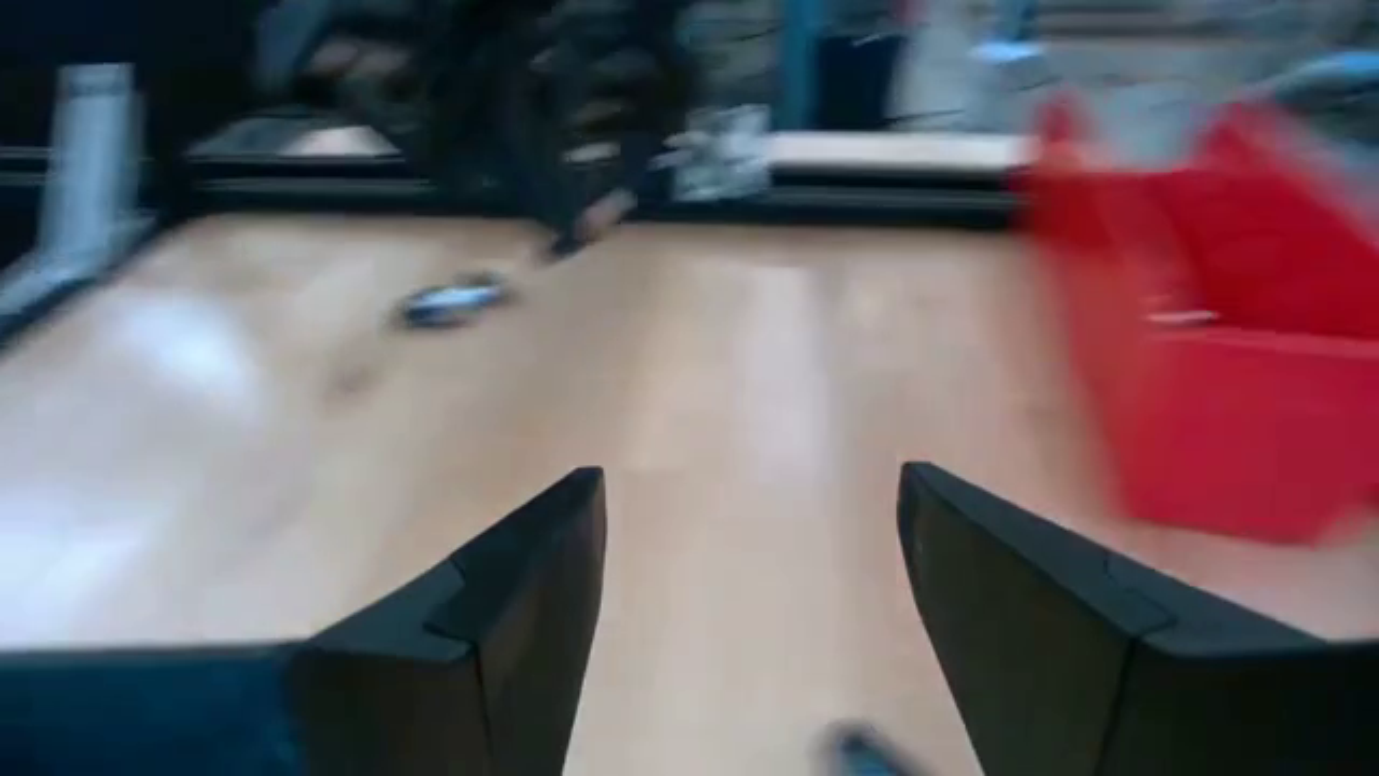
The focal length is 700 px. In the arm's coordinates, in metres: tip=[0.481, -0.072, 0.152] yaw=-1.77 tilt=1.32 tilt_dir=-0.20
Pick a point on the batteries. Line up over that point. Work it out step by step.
Batteries: pixel (455, 298)
Going straight down, the gripper lands: below the image
Gap right in the image ≈ -0.149 m
Gap up in the image ≈ 0.293 m
Image right, in the arm's axes = (cos(yaw), sin(yaw)) = (cos(-1.77), sin(-1.77)) = (-0.198, -0.980)
Image up, in the arm's axes = (-sin(yaw), cos(yaw)) = (0.980, -0.198)
Move = gap right * image right + gap up * image up = -0.149 * (-0.198, -0.980) + 0.293 * (0.980, -0.198) = (0.317, 0.088) m
Goal = tip + move = (0.481, -0.072) + (0.317, 0.088) = (0.798, 0.016) m
Length of the move = sqrt(0.317^2 + 0.088^2) = 0.329 m
Lined up already (within 0.02 m)? 0.329 >= 0.02, so no
